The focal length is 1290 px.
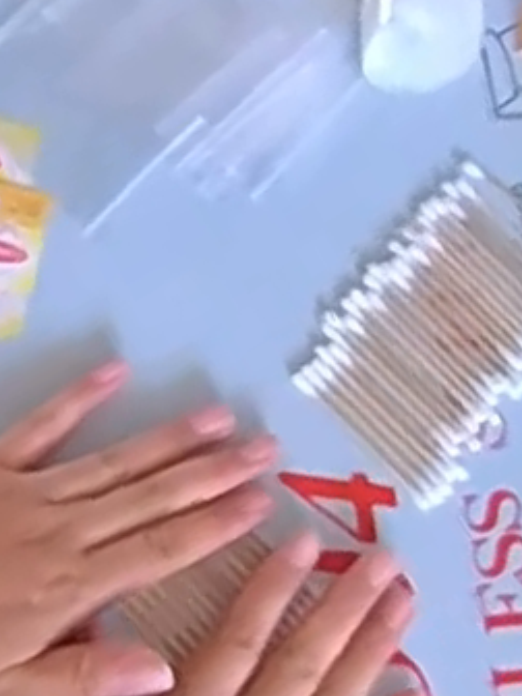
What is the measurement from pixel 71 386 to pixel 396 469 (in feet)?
0.43

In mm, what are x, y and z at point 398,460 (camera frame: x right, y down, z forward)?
(53, 43, 510)

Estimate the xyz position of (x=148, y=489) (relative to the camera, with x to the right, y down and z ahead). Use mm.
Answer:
(-42, 53, 483)

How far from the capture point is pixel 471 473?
0.51 metres

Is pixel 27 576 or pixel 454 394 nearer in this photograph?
pixel 27 576

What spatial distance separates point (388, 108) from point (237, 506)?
17.9cm

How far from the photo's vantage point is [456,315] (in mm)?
527

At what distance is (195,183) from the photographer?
527 millimetres

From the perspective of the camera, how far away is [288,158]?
20.93 inches

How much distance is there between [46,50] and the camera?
0.53 metres

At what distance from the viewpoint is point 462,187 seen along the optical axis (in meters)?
0.54

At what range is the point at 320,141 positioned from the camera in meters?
0.54

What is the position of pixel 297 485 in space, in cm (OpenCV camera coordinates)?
(1.4, 5.3, 50.5)

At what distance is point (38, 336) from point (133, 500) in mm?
79

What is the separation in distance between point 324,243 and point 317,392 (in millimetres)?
62

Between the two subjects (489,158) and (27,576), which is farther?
(489,158)

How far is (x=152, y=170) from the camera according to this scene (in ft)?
1.72

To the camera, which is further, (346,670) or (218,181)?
(218,181)

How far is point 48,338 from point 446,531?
0.17 m

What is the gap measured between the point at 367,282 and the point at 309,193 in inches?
1.72

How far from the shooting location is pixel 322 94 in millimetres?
538
